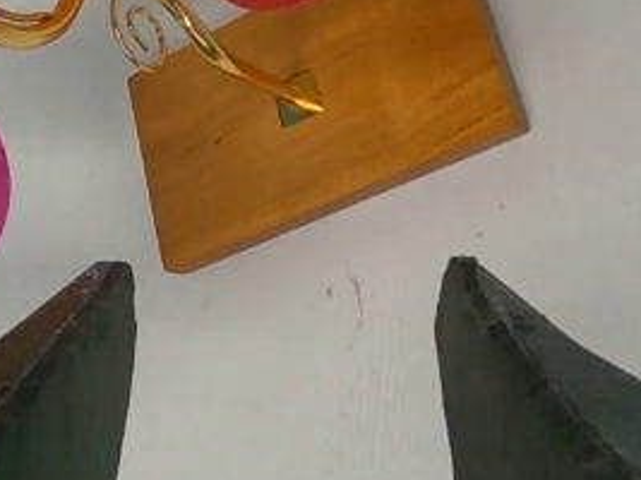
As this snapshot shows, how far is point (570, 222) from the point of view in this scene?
1.567 feet

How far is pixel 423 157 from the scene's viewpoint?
49.7 centimetres

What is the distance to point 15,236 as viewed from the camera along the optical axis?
659mm

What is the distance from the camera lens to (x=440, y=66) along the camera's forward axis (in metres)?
0.50

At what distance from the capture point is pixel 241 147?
55.2 centimetres

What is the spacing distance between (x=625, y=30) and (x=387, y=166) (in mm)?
128

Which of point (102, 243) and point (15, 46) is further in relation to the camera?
point (102, 243)

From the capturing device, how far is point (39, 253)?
647 millimetres

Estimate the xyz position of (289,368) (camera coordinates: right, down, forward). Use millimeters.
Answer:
(-17, 66, 545)

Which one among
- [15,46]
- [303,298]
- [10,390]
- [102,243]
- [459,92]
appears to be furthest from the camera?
[102,243]

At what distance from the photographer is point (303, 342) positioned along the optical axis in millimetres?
542

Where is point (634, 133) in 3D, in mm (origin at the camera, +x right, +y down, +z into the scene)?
(141, -49, 467)

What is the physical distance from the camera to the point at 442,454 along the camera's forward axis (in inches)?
19.59

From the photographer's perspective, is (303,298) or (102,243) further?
(102,243)

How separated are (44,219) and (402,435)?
0.902 ft

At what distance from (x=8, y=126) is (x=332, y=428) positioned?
1.012 feet

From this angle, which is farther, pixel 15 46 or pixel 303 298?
pixel 303 298

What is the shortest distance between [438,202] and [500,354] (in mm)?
407

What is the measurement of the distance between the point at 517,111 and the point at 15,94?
0.35 m

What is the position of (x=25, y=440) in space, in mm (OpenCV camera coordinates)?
(-25, 17, 89)

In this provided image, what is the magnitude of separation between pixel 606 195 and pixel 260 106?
0.607ft

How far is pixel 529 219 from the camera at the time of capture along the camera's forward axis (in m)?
0.49

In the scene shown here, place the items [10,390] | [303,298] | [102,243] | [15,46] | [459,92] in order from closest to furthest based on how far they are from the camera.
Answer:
[10,390], [15,46], [459,92], [303,298], [102,243]
